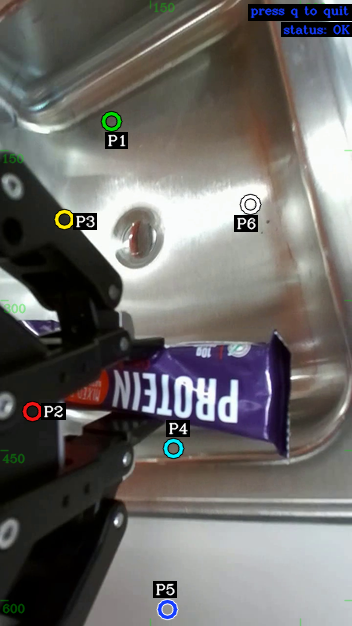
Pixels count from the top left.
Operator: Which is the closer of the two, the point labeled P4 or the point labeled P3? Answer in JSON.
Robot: {"value": "point labeled P3"}
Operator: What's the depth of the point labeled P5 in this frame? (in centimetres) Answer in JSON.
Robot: {"value_cm": 22}
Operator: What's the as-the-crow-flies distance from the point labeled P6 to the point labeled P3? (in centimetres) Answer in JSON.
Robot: {"value_cm": 26}
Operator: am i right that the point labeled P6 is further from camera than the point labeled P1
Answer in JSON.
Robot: {"value": false}
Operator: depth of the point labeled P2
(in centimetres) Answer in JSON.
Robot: {"value_cm": 8}
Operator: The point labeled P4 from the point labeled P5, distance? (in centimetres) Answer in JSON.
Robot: {"value_cm": 9}
